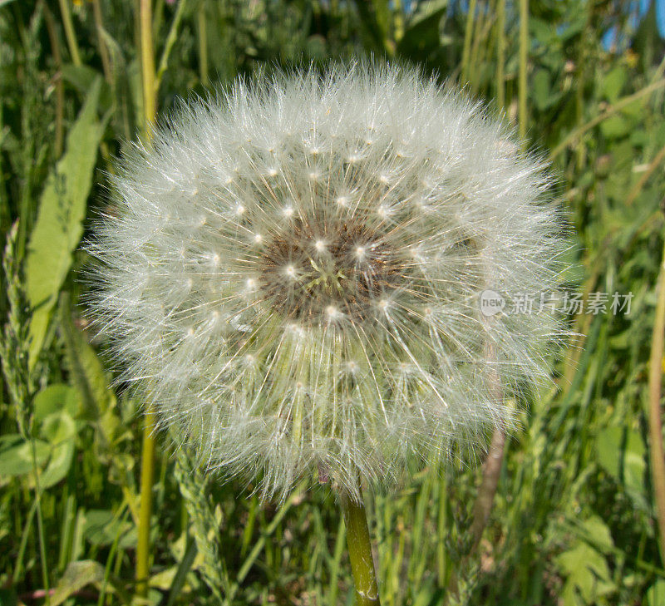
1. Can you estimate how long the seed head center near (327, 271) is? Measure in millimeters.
My estimate is 14 mm.
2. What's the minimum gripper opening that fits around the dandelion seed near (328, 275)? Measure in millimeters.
Maybe 49 mm.
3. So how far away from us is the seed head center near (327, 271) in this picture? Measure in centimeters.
Estimated at 7.7 cm.
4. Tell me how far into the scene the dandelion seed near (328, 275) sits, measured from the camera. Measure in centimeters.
Around 7.7 cm.
